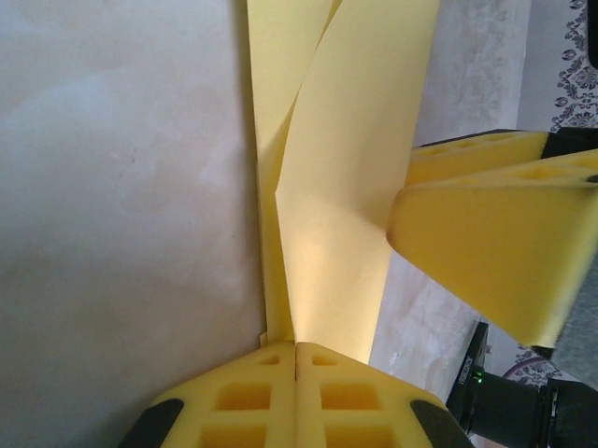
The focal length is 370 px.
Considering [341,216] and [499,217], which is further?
[341,216]

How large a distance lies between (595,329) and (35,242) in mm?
96

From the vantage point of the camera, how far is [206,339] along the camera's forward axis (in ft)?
0.254

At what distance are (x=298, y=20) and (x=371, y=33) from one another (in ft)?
0.090

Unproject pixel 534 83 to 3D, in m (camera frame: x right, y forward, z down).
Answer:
(0.340, 0.510, -0.202)

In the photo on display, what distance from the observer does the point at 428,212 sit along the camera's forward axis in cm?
8.0

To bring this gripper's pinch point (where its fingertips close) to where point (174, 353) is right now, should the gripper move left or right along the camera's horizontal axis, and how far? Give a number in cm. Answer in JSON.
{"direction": "left", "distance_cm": 2.4}

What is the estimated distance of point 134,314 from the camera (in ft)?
0.205

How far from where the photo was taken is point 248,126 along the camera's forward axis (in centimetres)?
7.8

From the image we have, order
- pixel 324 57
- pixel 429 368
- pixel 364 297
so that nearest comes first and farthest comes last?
pixel 324 57, pixel 364 297, pixel 429 368

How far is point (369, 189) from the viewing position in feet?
0.346

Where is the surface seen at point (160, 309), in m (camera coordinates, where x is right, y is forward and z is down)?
(-0.024, 0.067, 0.015)

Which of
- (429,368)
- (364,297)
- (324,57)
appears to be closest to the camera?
(324,57)

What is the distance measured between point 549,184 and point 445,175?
0.161 feet

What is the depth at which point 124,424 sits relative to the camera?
0.210 feet

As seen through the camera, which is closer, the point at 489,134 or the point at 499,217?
the point at 499,217

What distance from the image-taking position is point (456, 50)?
7.90 inches

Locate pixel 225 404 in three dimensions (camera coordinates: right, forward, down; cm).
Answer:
(-1.3, 7.1, 3.4)

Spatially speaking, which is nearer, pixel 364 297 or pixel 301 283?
pixel 301 283

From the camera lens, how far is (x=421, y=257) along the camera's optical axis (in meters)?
0.083

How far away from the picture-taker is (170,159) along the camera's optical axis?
64mm

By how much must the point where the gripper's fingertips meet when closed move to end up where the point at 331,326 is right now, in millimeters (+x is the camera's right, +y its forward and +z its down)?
(10, 11, -6)

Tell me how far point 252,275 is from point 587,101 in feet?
1.955

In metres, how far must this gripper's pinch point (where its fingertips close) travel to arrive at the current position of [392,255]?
0.084

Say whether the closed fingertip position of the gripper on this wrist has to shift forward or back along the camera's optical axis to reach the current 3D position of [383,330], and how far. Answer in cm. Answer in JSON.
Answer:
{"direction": "forward", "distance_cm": 7.3}

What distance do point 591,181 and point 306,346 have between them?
0.066 m
